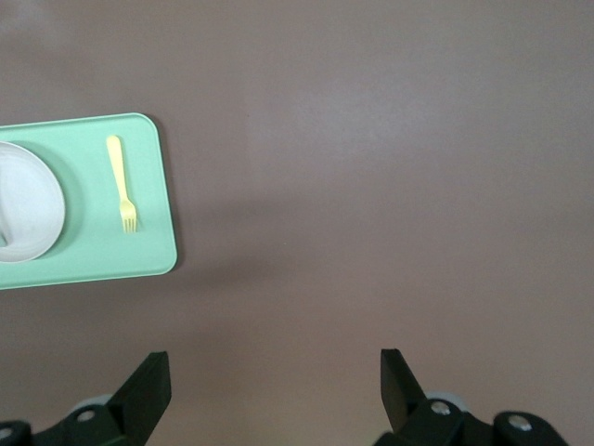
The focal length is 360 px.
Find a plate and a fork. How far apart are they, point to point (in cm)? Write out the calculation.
Plate: pixel (32, 197), depth ≈ 58.7 cm
Fork: pixel (114, 146), depth ≈ 57.1 cm
Difference across the image ≈ 16.6 cm
Depth difference = 58.7 - 57.1 = 1.6 cm
Distance = √(difference across the image² + depth difference²) = √(16.6² + 1.6²) = 16.7 cm
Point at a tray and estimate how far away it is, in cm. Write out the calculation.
Pixel: (94, 250)
Edge pixels: (74, 120), (89, 279)
Apparent size = √((89 - 74)² + (279 - 120)²) = 160 px
True size ≈ 26.5 cm
Distance from the camera = focal length × true size / apparent size = 360 × 26.5 / 160 = 59.6 cm
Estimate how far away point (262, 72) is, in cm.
55.6
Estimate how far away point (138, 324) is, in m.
0.637
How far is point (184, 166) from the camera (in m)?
0.584
